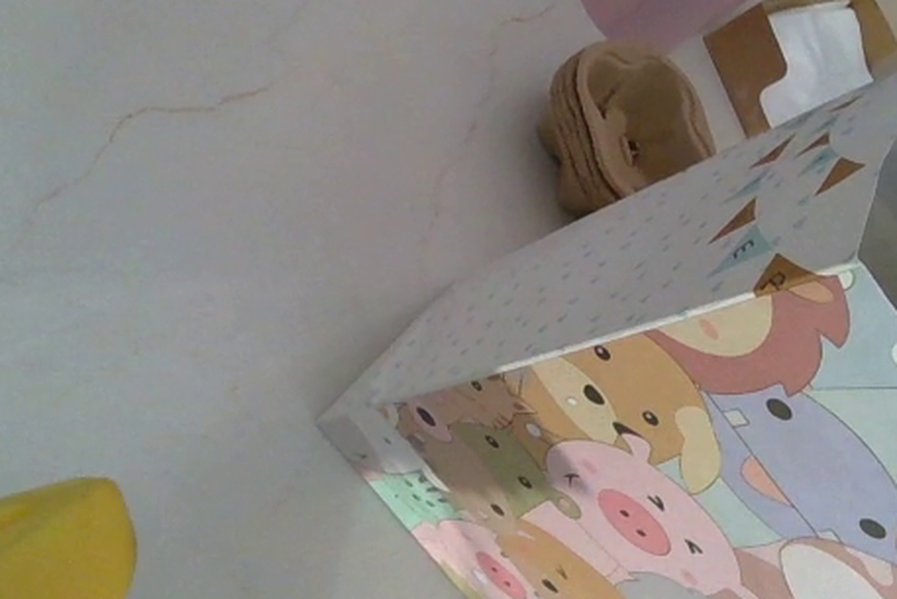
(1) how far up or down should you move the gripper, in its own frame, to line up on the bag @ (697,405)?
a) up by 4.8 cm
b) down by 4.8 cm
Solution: b)
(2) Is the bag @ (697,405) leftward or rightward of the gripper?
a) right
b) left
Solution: a)
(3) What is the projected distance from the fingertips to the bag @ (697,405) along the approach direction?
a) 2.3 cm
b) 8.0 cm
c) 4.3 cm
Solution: b)
